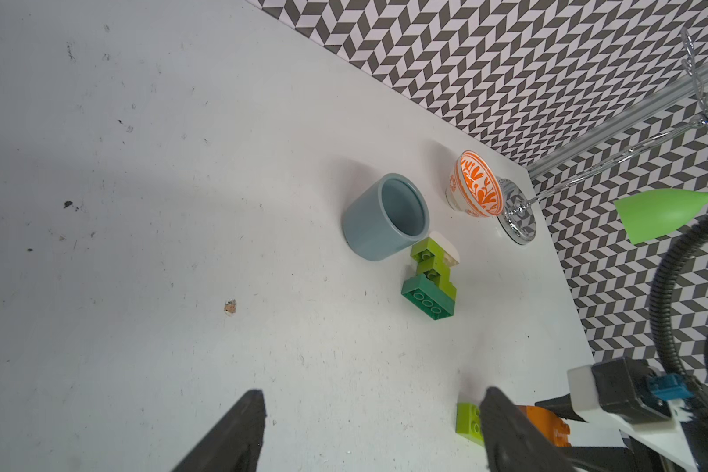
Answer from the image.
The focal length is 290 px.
Q: What is the lateral distance, with direction, from the gripper tips to the lime green brick seen at [469, 425]? I need it in millimeters. Answer in JSON. Count right as positive.
A: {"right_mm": 127}
Q: wrist camera: gripper needs up or down to point at the lime green brick seen at [469, 425]? Answer in JSON.
A: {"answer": "down"}
Q: From the wrist camera, does the grey-blue cup seen at [378, 220] show up left or right of the gripper? Answer in JSON.
A: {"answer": "right"}
Q: if the hand moves 60 millimeters straight ahead, does it still fall short of the lime green brick seen at [469, 425]
Answer in JSON.
A: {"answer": true}
